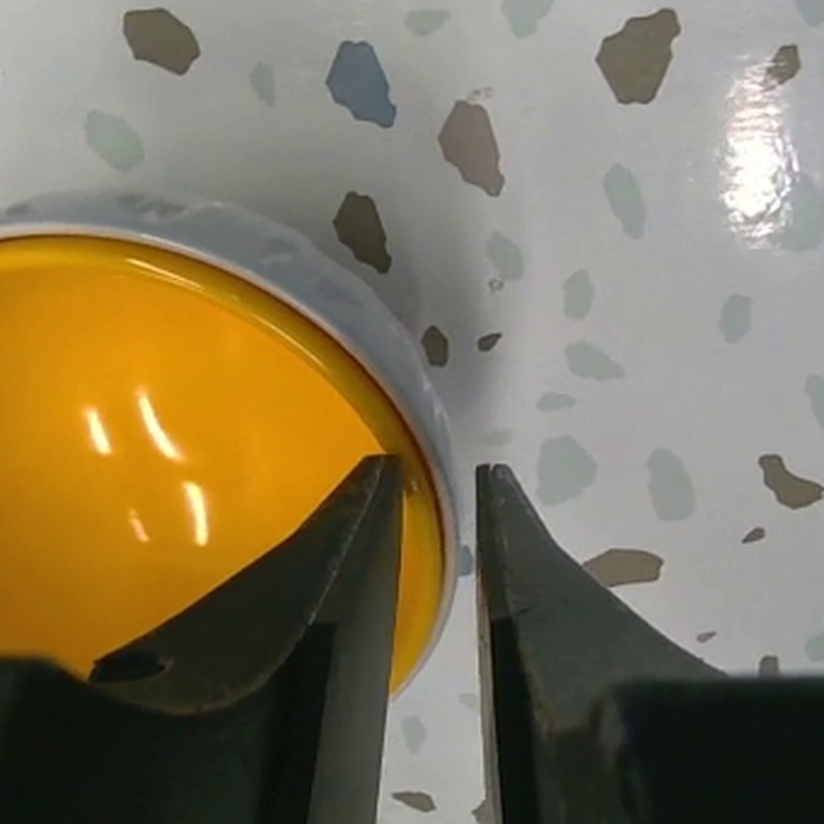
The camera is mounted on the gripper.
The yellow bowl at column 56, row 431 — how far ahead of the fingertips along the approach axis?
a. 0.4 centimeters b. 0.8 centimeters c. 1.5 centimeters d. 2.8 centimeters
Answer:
d.
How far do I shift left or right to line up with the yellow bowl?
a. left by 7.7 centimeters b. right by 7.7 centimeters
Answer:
a.
